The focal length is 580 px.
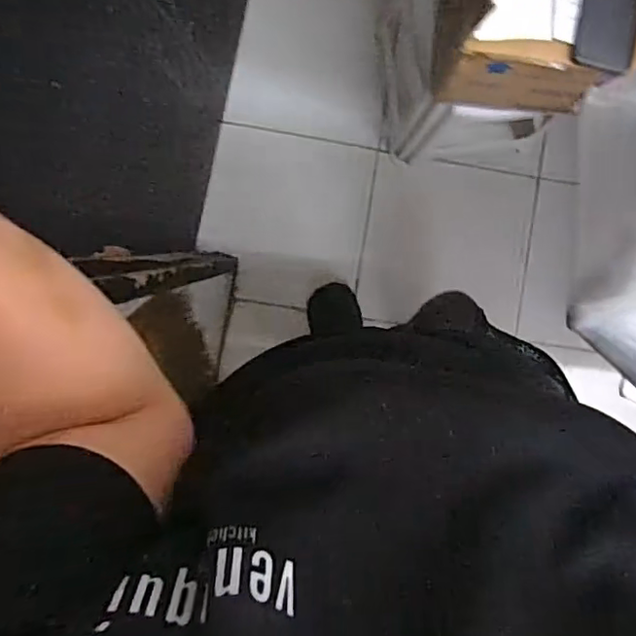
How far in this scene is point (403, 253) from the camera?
1.434 meters

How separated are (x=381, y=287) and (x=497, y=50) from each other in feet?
2.689

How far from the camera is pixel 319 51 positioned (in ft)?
4.358

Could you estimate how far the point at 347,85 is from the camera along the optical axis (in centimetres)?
134.6

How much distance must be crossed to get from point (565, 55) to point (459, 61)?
13.4 centimetres

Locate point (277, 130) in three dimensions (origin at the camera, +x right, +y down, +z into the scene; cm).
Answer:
(-9.0, -46.2, 138.3)

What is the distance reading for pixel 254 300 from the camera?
56.76 inches

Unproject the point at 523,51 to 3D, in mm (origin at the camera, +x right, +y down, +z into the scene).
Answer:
(257, -334, 651)

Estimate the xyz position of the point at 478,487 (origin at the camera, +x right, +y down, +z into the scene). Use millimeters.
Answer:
(75, 74, 267)

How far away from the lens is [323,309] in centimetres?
141.4

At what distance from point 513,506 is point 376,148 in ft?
3.986

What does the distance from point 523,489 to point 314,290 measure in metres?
1.197

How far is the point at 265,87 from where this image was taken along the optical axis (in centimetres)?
136.0

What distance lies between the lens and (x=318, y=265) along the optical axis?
1439 mm

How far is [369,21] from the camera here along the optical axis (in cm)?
129.0

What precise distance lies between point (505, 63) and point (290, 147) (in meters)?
0.785

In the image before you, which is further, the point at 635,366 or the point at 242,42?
the point at 242,42

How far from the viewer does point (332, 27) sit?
1310 mm

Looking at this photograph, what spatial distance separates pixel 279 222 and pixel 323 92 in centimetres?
33.3
